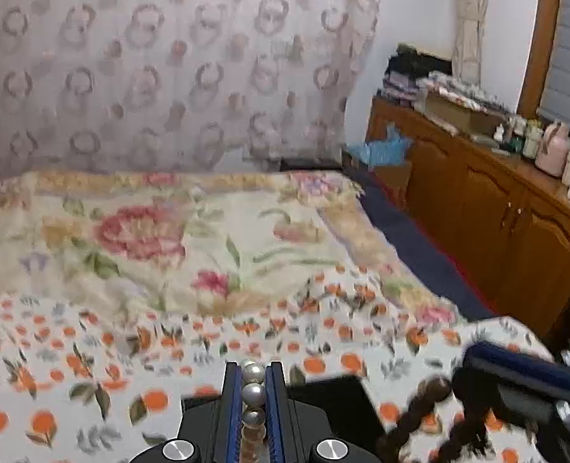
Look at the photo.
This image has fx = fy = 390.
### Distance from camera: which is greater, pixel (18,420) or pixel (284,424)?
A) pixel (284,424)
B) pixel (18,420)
B) pixel (18,420)

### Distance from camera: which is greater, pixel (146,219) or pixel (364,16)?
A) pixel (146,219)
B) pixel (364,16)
B) pixel (364,16)

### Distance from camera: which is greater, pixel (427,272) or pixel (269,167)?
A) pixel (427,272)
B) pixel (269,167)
B) pixel (269,167)

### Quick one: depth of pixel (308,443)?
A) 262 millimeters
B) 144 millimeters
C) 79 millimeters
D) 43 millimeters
C) 79 millimeters

